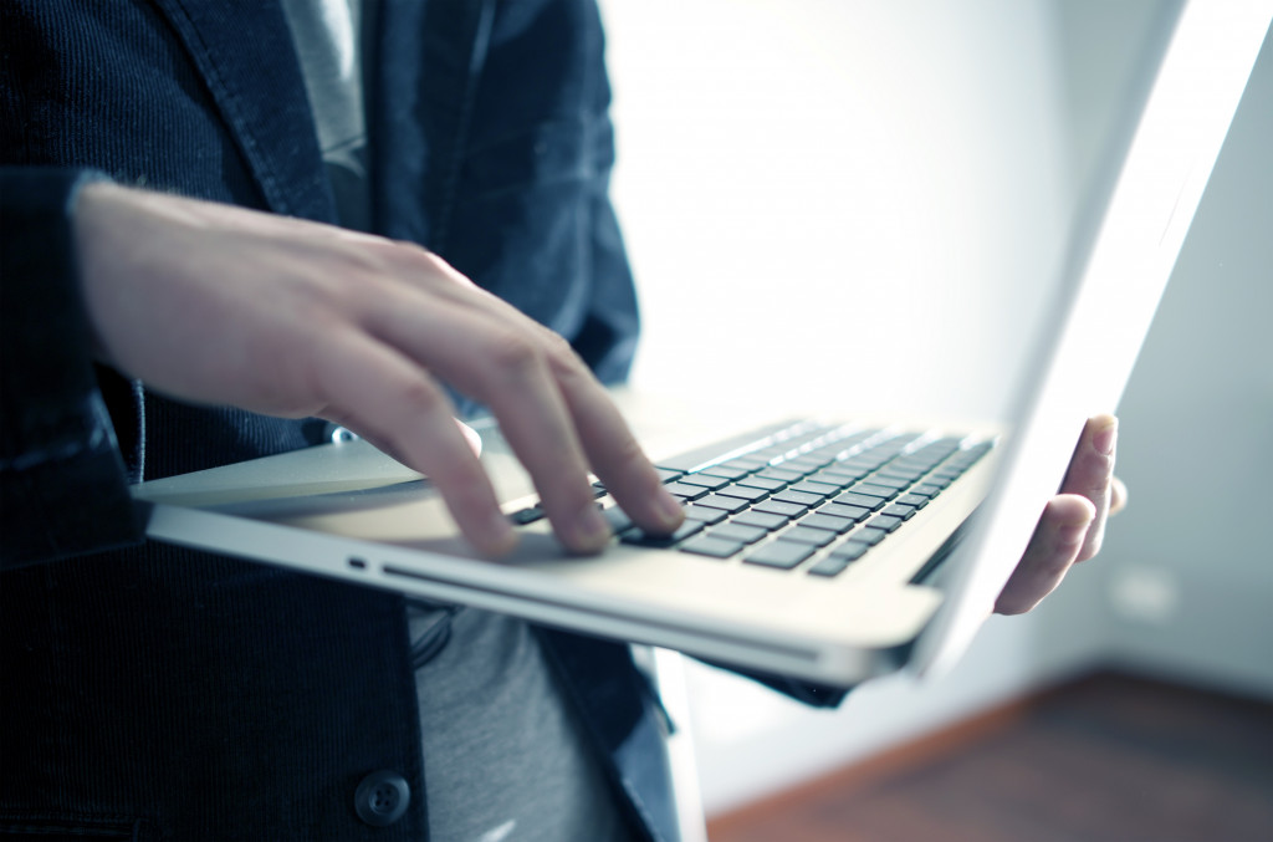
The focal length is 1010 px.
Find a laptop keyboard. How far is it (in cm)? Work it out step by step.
Position in the image: (799, 494)
Opposite edges: (517, 521), (991, 444)
Apparent size = √((991 − 517)² + (521 − 444)²) = 480 px
Physical size ≈ 15.1 cm
Depth = focal length × physical size / apparent size = 1010 × 15.1 / 480 = 31.8 cm
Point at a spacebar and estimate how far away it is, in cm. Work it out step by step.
Position in the image: (722, 448)
Opposite edges: (659, 467), (796, 422)
Apparent size = √((796 − 659)² + (467 − 422)²) = 144 px
Physical size ≈ 5.3 cm
Depth = focal length × physical size / apparent size = 1010 × 5.3 / 144 = 37.2 cm
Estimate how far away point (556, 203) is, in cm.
46.8
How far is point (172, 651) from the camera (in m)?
0.312
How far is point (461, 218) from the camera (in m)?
0.447
